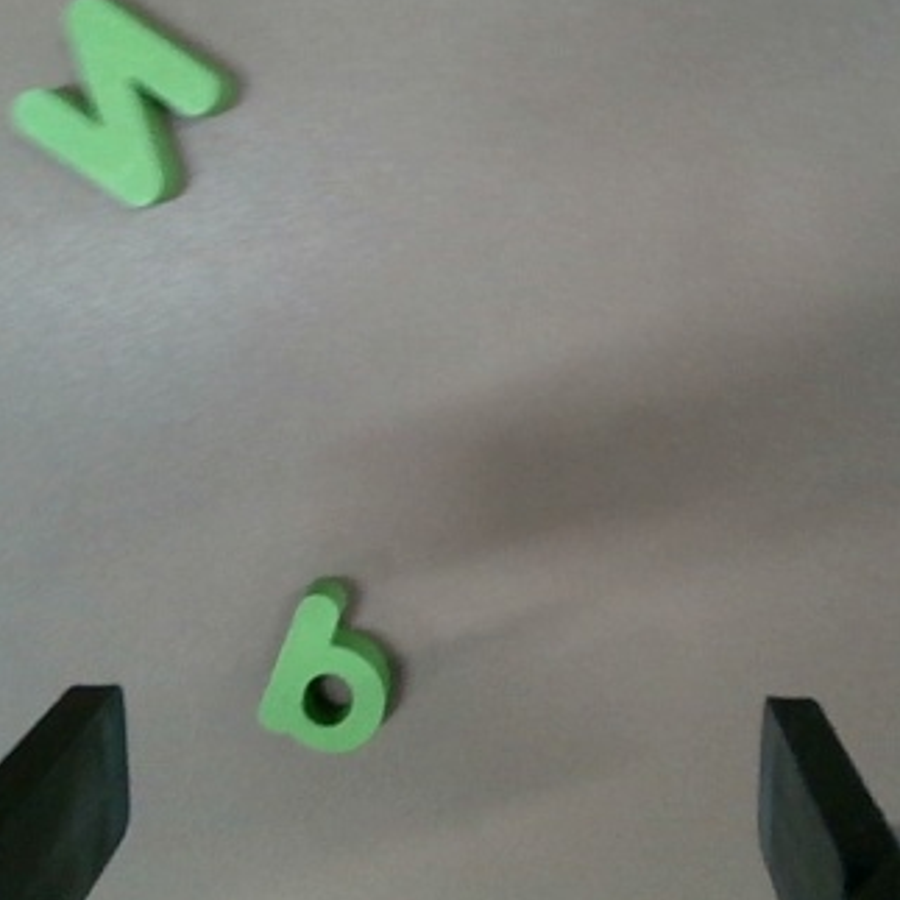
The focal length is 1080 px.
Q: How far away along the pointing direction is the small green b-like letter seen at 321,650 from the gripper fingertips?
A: 5.3cm
